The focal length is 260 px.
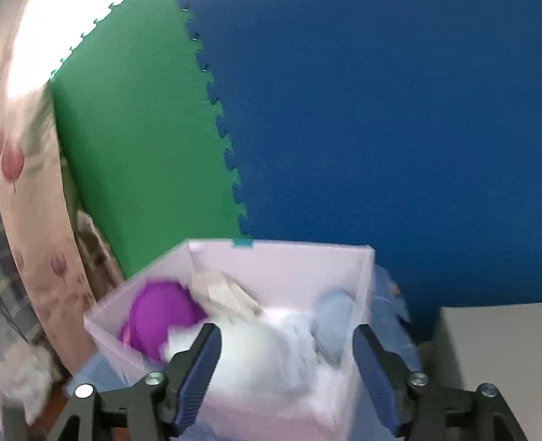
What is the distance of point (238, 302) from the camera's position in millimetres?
347

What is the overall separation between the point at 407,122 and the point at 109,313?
54.2 cm

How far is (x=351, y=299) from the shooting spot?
0.302 metres

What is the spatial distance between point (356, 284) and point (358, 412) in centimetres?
16.4

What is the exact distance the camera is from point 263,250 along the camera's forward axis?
363 millimetres

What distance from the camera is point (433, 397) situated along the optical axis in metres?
0.052

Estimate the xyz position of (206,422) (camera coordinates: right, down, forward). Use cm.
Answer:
(-6.2, 17.9, 17.5)

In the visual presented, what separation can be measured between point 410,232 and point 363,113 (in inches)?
9.73

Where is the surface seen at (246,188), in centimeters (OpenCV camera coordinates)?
(-5.3, -7.0, 55.0)

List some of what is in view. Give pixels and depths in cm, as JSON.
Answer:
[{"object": "white shoe box", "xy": [282, 425], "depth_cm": 12.5}]

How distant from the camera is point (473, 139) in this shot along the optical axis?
347mm

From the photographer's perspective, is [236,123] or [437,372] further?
[236,123]

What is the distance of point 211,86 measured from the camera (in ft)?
1.535

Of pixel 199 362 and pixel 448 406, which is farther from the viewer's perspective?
pixel 199 362

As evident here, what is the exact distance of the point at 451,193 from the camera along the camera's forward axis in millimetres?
400

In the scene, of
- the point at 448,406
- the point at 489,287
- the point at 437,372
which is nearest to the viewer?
the point at 448,406

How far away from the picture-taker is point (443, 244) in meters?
0.439

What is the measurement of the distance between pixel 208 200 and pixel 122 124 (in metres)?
0.334
